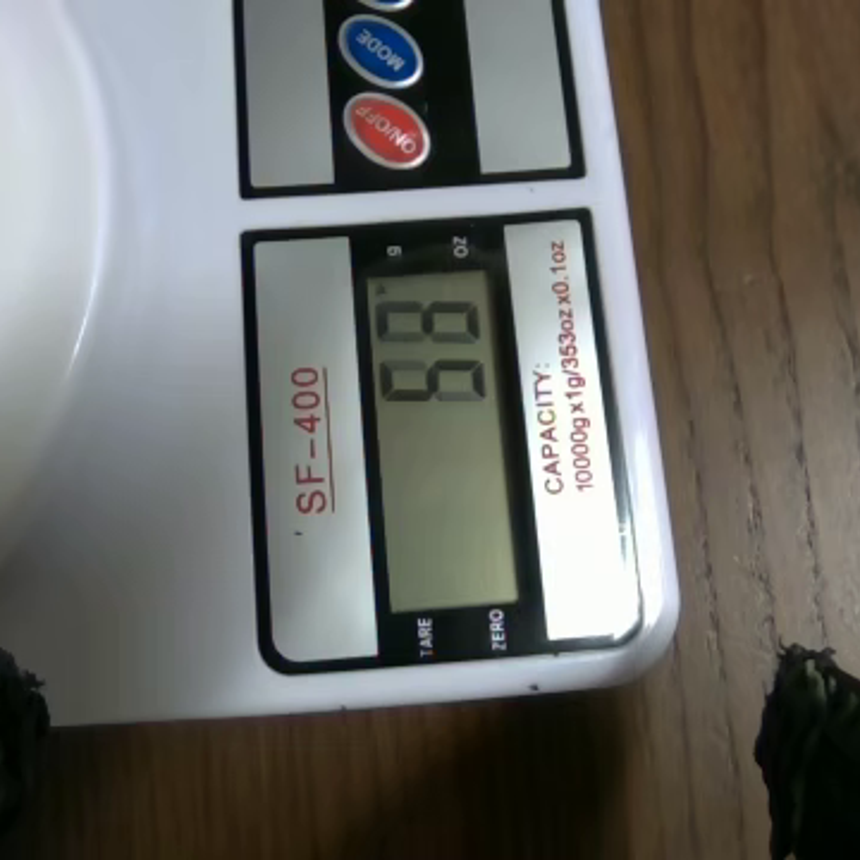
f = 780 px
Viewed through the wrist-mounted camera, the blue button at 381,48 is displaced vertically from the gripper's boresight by 7.3 centimeters up.
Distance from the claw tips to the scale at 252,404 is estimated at 5.0 centimeters.
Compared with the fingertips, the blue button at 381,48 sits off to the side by 0.4 centimeters to the left.
